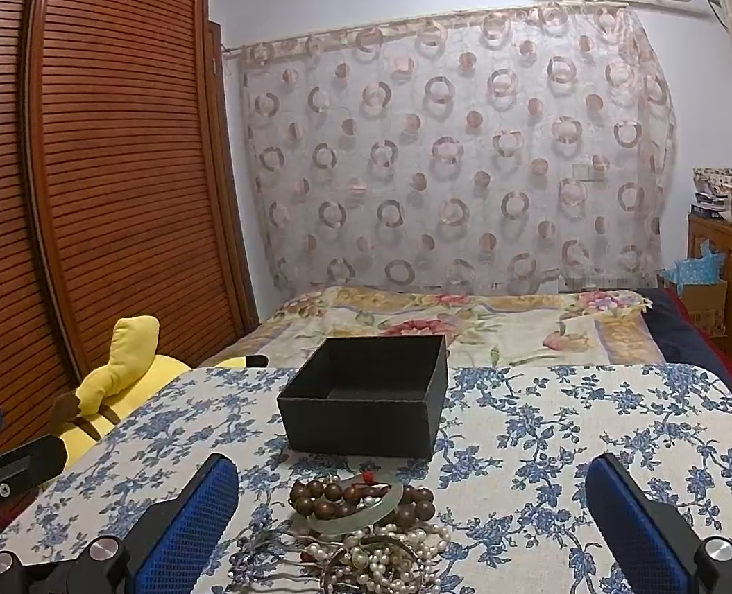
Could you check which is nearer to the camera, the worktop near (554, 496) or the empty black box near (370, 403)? worktop
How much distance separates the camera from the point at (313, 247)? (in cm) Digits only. 241
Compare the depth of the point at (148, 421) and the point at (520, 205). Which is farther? point at (520, 205)
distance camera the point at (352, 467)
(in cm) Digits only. 33
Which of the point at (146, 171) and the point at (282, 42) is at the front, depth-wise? point at (146, 171)
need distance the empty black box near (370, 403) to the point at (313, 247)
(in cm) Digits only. 214
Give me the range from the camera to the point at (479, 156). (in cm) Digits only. 203
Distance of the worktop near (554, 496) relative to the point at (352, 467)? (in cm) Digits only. 16
